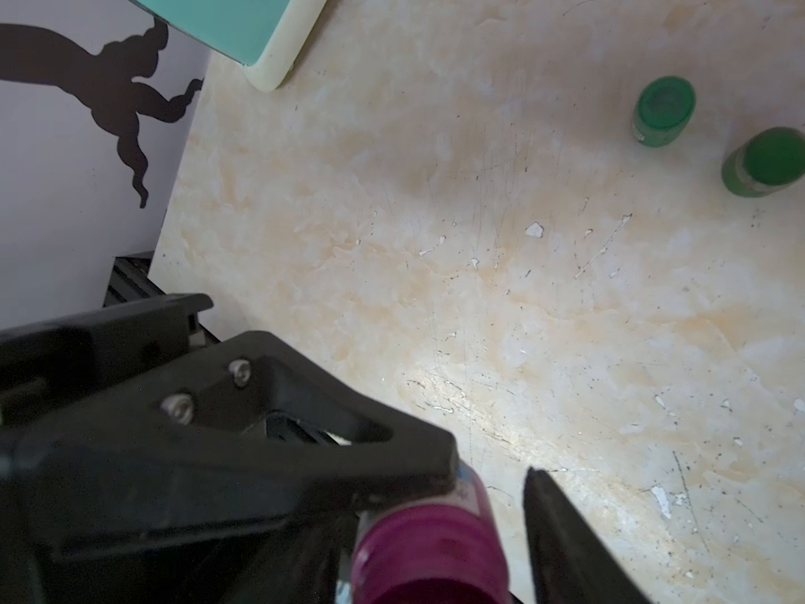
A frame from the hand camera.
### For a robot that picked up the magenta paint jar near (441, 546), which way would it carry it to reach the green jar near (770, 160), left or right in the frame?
Right

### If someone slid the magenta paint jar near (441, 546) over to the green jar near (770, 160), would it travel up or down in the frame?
Up

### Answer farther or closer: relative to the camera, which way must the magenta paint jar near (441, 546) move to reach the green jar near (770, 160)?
Farther

